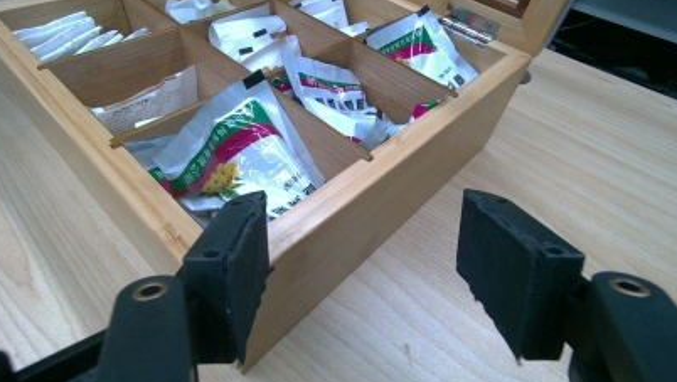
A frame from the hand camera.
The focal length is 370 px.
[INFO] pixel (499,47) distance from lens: 22.8cm
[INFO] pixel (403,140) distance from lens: 15.8cm
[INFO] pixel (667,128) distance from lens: 32.4cm
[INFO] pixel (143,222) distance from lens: 11.9cm
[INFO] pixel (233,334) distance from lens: 7.0cm
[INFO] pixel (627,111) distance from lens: 33.5cm
